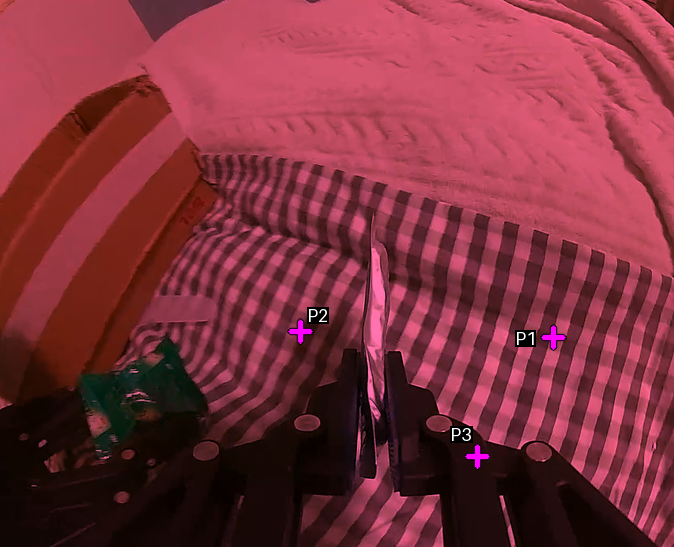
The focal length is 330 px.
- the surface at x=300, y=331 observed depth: 0.202 m
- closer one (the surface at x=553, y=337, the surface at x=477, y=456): the surface at x=477, y=456
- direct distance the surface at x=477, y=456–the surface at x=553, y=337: 0.137 m
